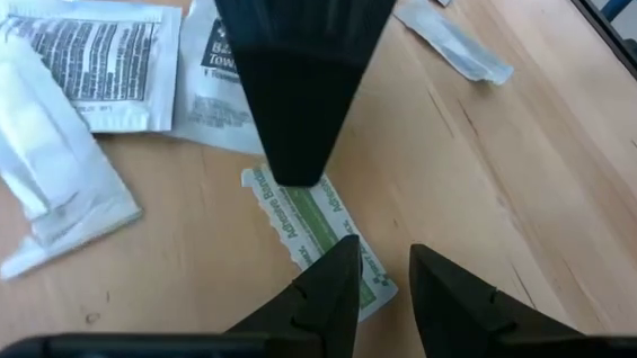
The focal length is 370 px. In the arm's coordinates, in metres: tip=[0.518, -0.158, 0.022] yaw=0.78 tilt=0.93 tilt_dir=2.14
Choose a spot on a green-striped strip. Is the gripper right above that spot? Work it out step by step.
Green-striped strip: pixel (319, 227)
Going straight down, the gripper lands at: (379, 258)
Gap right in the image ≈ -0.018 m
Gap up in the image ≈ 0.007 m
Image right, in the arm's axes = (cos(yaw), sin(yaw)) = (cos(0.78), sin(0.78)) = (0.711, 0.703)
Image up, in the arm's axes = (-sin(yaw), cos(yaw)) = (-0.703, 0.711)
Move = gap right × image right + gap up × image up = -0.018 × (0.711, 0.703) + 0.007 × (-0.703, 0.711) = (-0.018, -0.008) m
New position = tip + move = (0.518, -0.158) + (-0.018, -0.008) = (0.500, -0.166) m
Distance to move = √((-0.018)² + (-0.008)²) = 0.01970 m
Lined up (within 0.02 m)? 0.01970 < 0.02, so yes
